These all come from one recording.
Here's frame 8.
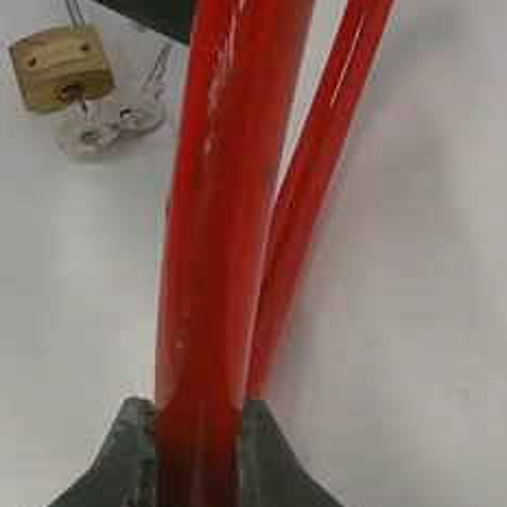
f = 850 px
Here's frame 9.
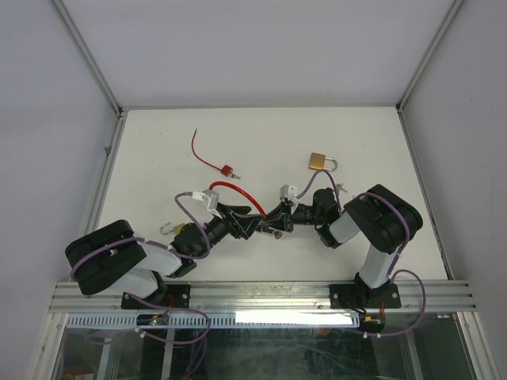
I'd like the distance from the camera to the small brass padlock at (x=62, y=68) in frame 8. about 26.4 cm
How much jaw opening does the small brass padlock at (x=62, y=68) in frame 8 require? about 2.8 cm
